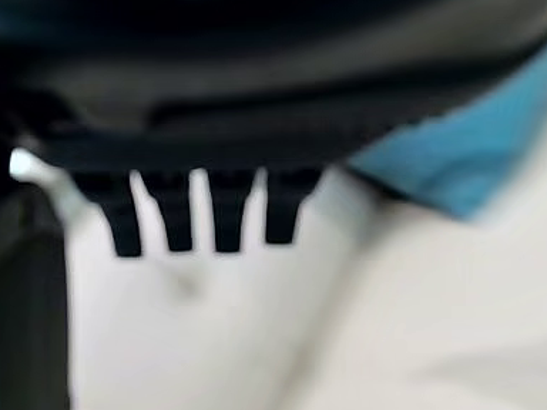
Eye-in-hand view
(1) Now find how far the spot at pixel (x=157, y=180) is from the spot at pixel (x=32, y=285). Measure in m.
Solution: roughly 0.036 metres
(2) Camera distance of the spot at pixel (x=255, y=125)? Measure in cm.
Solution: roughly 6.4 centimetres
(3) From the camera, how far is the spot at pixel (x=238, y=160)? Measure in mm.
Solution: roughly 73 millimetres
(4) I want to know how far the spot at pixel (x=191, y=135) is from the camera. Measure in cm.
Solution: roughly 6.5 centimetres
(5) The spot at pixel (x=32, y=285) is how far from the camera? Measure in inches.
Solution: roughly 2.8 inches
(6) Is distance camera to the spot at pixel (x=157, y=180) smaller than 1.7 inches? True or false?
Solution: false
